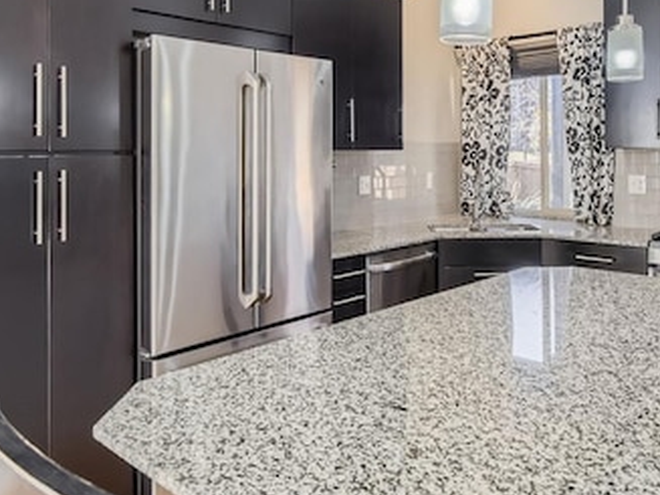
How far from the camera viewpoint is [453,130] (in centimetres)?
471

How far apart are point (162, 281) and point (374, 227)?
191 cm

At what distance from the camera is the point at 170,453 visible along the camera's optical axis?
1.05 m

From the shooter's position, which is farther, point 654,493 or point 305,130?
point 305,130

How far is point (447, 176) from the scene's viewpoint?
184 inches

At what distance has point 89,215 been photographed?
7.52 feet

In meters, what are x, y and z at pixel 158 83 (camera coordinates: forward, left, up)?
(2.27, 0.60, 0.59)

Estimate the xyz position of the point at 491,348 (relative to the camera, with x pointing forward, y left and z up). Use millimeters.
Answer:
(1453, -373, -226)

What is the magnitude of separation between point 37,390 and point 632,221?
10.8 ft

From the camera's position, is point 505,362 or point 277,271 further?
point 277,271

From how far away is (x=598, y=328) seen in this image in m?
1.56

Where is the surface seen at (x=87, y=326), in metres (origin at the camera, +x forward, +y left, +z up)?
(2.34, 0.82, -0.25)

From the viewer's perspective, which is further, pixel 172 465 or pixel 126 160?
pixel 126 160

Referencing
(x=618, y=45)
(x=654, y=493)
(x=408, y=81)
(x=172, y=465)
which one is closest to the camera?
(x=654, y=493)

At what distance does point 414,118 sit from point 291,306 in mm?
2136

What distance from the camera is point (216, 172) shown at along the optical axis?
2454mm

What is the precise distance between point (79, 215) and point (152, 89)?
49 cm

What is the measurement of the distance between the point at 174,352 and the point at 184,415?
1295mm

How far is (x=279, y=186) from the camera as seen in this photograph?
2654 mm

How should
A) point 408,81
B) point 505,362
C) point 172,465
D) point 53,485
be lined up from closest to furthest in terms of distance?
point 53,485 < point 172,465 < point 505,362 < point 408,81

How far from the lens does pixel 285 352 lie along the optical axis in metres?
1.52

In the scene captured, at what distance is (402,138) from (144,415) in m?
3.08

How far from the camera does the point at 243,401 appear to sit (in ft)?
4.06
